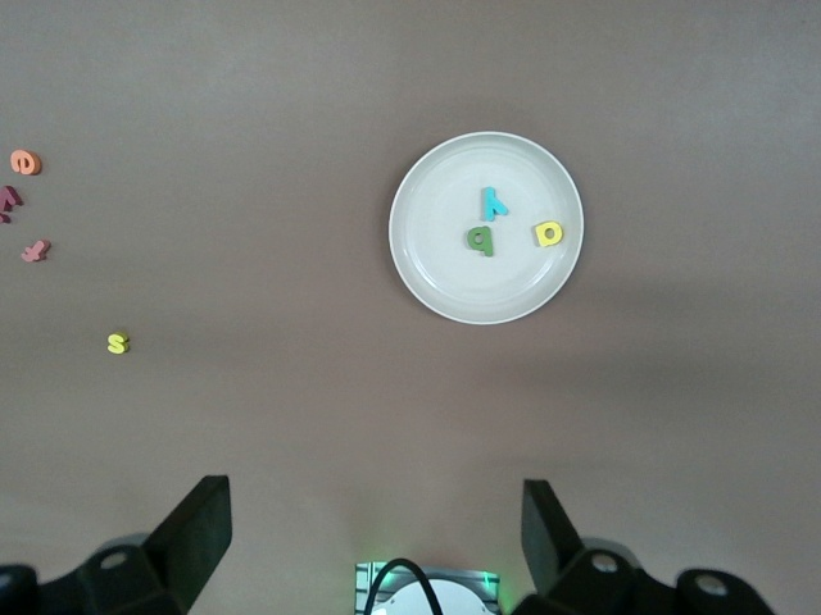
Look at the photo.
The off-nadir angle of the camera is 18 deg.
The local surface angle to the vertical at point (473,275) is 89 deg.
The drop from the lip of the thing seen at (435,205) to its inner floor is 2 centimeters.
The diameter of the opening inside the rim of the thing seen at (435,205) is 19 centimeters.
